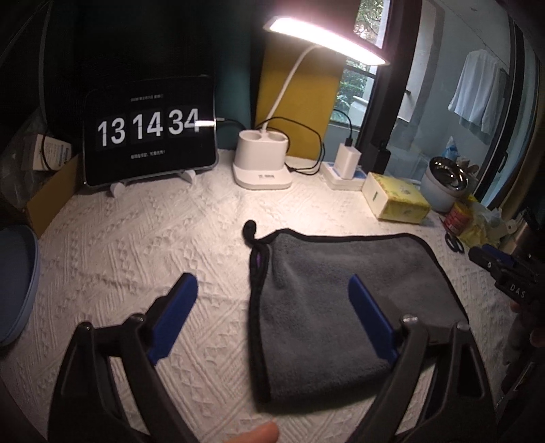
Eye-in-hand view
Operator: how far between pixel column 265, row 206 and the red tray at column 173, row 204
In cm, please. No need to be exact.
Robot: I don't see any red tray in this image.
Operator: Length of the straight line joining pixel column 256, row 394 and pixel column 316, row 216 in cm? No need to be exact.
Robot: Straight line: 26 cm.
